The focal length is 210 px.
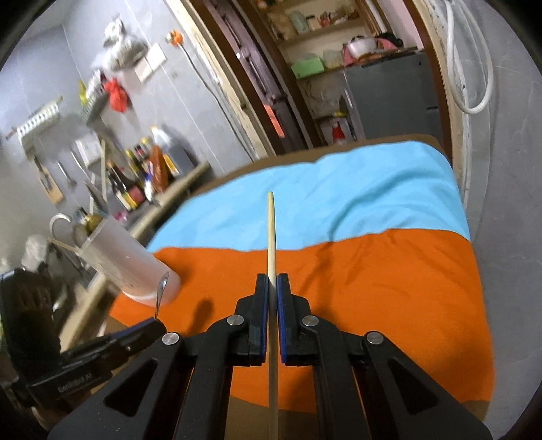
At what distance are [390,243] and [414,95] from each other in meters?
0.941

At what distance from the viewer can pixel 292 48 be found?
1.313 m

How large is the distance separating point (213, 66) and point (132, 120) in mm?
511

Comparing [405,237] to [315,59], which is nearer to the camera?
[405,237]

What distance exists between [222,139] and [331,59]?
1.393m

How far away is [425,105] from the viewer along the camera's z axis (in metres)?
0.634

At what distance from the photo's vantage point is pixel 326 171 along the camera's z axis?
0.264 meters

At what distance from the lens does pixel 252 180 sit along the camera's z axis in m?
0.335

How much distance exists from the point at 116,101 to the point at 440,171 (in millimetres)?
1071

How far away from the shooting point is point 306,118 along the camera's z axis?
1597 millimetres

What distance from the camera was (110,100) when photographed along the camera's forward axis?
59.1 centimetres

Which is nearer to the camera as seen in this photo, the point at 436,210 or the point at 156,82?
the point at 436,210

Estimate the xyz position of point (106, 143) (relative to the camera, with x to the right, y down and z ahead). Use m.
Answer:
(-0.870, -0.442, 0.795)

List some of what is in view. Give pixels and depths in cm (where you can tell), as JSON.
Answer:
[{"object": "blue cloth", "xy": [339, 196], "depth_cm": 22.6}, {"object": "holder", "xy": [132, 267], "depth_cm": 20.6}, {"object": "wooden chopstick", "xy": [270, 230]}]

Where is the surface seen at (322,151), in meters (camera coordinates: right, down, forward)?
(0.091, -0.125, 0.326)

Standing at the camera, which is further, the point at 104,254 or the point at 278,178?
the point at 278,178

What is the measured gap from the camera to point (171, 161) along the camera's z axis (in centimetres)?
72.0

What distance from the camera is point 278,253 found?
224 mm
